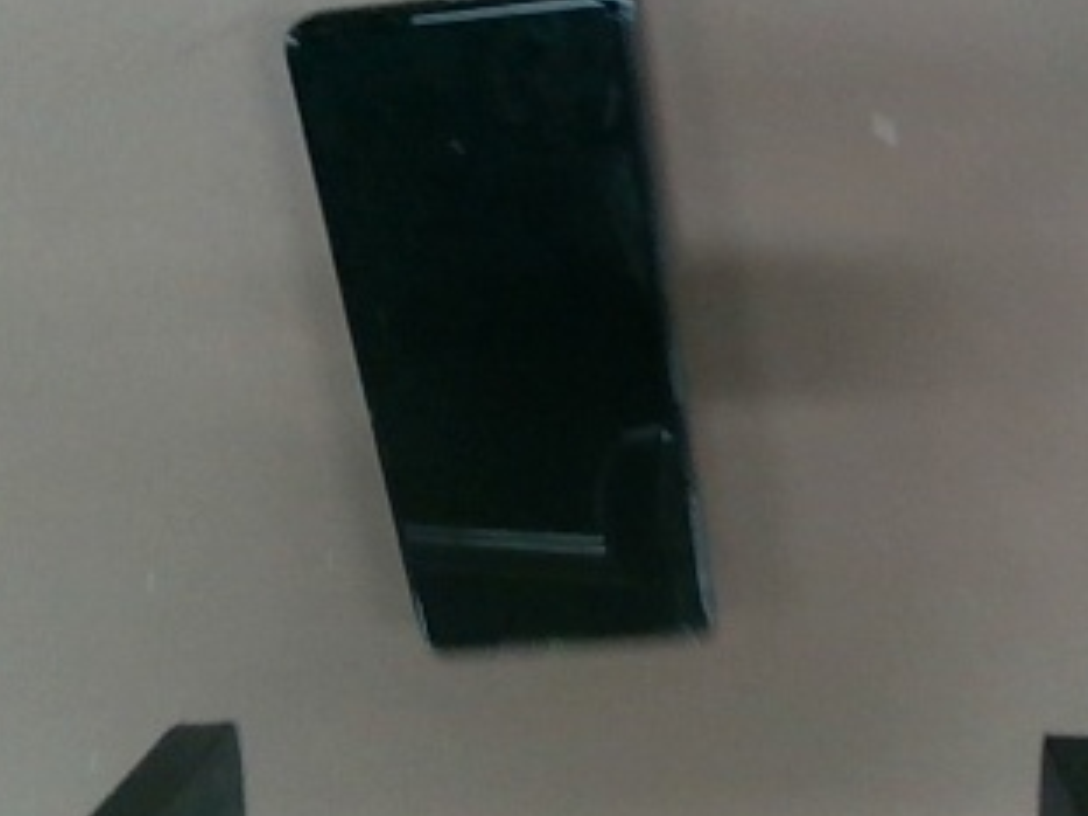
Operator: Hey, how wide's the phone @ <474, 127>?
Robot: 7.1 centimetres
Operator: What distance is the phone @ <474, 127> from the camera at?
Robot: 28.0 centimetres
